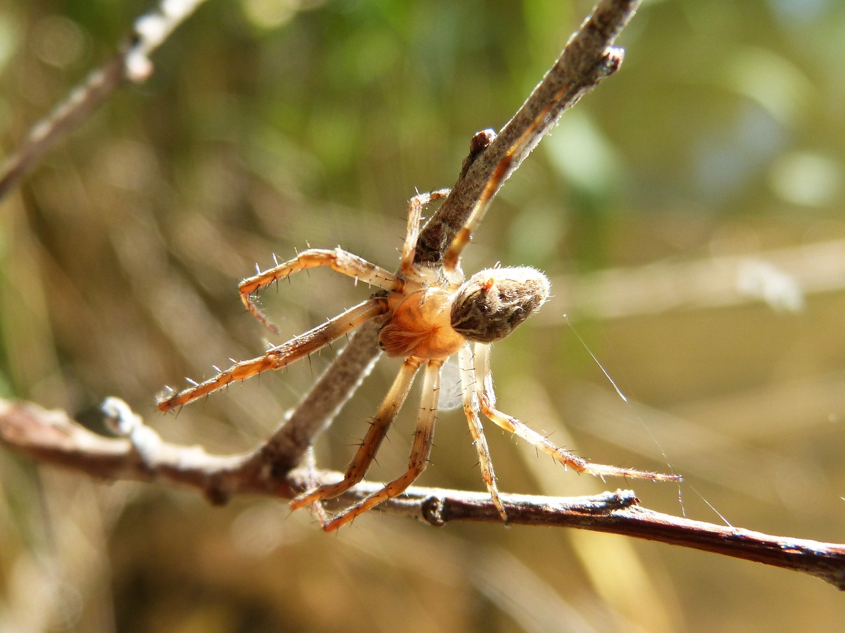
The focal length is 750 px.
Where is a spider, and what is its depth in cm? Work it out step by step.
Position in the image: (416, 339)
Endpoints: (166, 389), (546, 297)
Size in the image = sqrt((546 - 166)^2 + (389 - 297)^2) = 391 px
Physical size: about 1.8 cm
Depth = focal length * physical size / size in the image = 750 * 1.8 / 391 = 3.5 cm
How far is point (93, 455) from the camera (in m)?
0.04
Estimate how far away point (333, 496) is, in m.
0.03
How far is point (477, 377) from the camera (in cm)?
3.8
